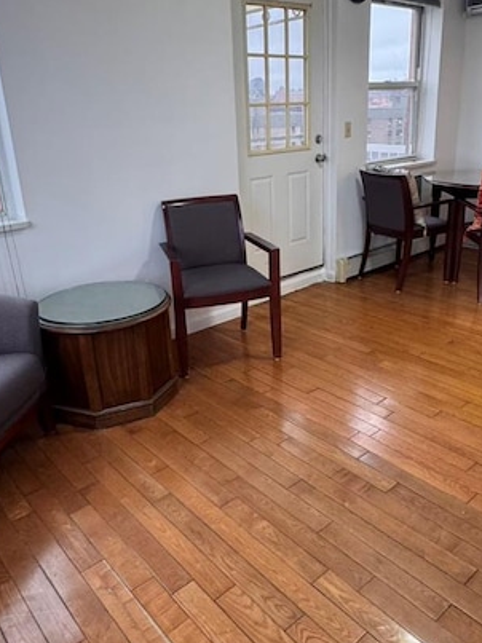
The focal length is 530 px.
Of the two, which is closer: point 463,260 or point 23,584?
point 23,584

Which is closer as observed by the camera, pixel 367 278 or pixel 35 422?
pixel 35 422

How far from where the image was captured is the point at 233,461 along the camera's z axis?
7.06ft

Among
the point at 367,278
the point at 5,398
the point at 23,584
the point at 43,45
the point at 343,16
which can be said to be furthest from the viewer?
the point at 367,278

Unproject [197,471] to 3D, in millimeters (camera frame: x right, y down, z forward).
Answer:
(-164, 571, 2109)

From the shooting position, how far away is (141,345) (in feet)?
7.83

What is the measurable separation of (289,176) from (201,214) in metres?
1.02

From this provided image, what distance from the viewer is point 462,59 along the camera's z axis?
4619 millimetres

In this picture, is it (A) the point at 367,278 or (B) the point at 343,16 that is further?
(A) the point at 367,278

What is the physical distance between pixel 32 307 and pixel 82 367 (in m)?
0.33

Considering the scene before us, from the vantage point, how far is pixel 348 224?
412 cm

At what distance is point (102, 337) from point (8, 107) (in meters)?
1.13

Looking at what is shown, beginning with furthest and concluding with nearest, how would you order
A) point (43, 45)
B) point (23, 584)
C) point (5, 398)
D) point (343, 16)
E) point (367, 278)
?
point (367, 278) > point (343, 16) > point (43, 45) > point (5, 398) > point (23, 584)

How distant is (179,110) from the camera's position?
9.55ft

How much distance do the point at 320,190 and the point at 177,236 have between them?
57.9 inches

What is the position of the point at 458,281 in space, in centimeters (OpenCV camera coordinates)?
(171, -33, 408)

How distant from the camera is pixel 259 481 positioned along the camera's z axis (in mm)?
2036

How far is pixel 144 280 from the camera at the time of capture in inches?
120

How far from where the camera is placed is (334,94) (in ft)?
12.0

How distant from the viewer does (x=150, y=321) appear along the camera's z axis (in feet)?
7.87

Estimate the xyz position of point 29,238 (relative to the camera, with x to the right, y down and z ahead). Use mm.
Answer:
(-1009, -412, 2579)

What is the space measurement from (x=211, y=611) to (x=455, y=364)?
6.13 ft

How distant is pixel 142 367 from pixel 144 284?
1.42ft
